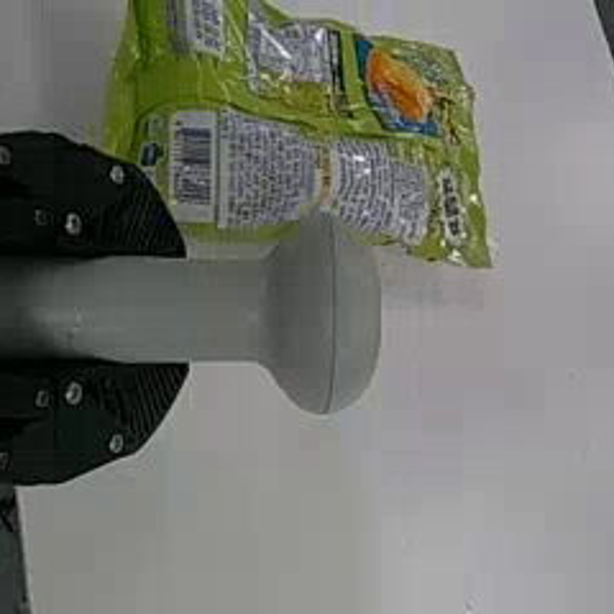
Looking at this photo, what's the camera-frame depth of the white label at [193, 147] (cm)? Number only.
26.4
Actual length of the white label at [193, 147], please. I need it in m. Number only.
0.053
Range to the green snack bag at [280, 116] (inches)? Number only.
11.4
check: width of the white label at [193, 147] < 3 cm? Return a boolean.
True
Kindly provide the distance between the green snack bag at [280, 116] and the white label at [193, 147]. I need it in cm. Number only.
5.1
